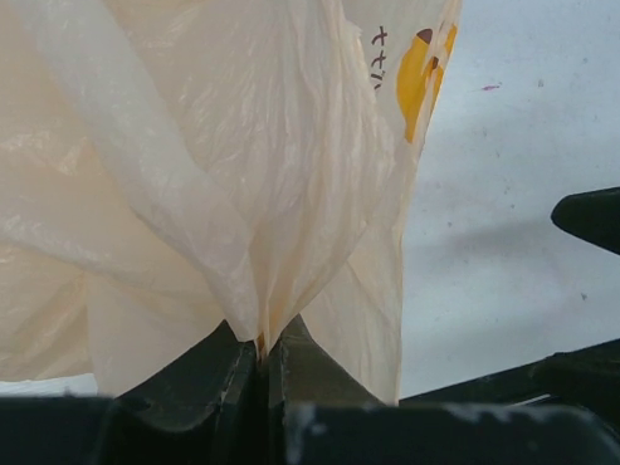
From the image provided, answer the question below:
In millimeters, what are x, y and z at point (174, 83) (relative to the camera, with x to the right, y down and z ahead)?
(-59, -65, 235)

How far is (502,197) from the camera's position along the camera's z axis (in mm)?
380

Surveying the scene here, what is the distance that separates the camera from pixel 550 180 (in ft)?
1.288

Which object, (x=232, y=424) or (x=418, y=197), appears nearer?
(x=232, y=424)

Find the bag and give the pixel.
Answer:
[136,146]

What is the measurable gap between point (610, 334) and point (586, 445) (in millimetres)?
438

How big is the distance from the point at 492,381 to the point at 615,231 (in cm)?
18.0

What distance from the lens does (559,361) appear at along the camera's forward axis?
176mm

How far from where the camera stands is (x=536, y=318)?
1.279 ft

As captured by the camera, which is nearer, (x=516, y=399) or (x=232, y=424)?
(x=232, y=424)

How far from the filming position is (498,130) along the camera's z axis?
378mm

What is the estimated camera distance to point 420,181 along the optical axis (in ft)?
1.180

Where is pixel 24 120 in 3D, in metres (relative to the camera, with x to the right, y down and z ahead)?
(-0.131, -0.052, 0.244)

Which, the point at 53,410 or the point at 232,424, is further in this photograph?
the point at 232,424

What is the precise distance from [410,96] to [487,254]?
154 mm

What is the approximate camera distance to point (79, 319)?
0.918 ft

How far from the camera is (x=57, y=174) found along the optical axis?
0.804ft
